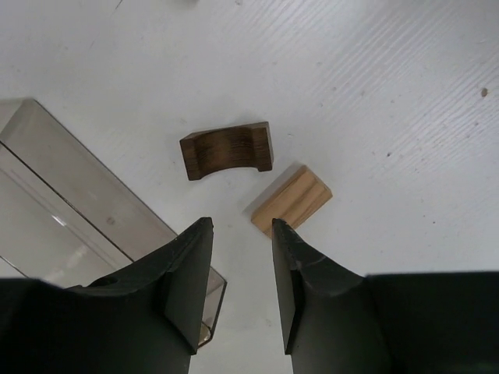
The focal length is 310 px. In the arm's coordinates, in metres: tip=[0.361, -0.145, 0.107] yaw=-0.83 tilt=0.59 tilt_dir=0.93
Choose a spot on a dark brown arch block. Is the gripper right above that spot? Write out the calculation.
Dark brown arch block: pixel (227, 150)
Going straight down, the gripper lands at: (259, 175)
Offset right in the picture ≈ -0.022 m
Offset up in the picture ≈ 0.022 m
Picture right, in the arm's axes = (cos(yaw), sin(yaw)) = (cos(-0.83), sin(-0.83)) = (0.675, -0.738)
Picture up, in the arm's axes = (-sin(yaw), cos(yaw)) = (0.738, 0.675)
Move = offset right × picture right + offset up × picture up = -0.022 × (0.675, -0.738) + 0.022 × (0.738, 0.675) = (0.001, 0.031) m
Target = tip + move = (0.361, -0.145) + (0.001, 0.031) = (0.362, -0.114) m
Length of the move = √(0.001² + 0.031²) = 0.031 m
Lined up (within 0.02 m)? 0.031 ≥ 0.02, so no
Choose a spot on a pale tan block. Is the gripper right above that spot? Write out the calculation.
Pale tan block: pixel (291, 199)
Going straight down, the gripper lands at: (259, 175)
Offset right in the picture ≈ 0.025 m
Offset up in the picture ≈ -0.014 m
Picture right, in the arm's axes = (cos(yaw), sin(yaw)) = (cos(-0.83), sin(-0.83)) = (0.675, -0.738)
Picture up, in the arm's axes = (-sin(yaw), cos(yaw)) = (0.738, 0.675)
Move = offset right × picture right + offset up × picture up = 0.025 × (0.675, -0.738) + (-0.014) × (0.738, 0.675) = (0.007, -0.028) m
Target = tip + move = (0.361, -0.145) + (0.007, -0.028) = (0.368, -0.173) m
Length of the move = √(0.007² + (-0.028)²) = 0.029 m
Lined up (within 0.02 m)? 0.029 ≥ 0.02, so no
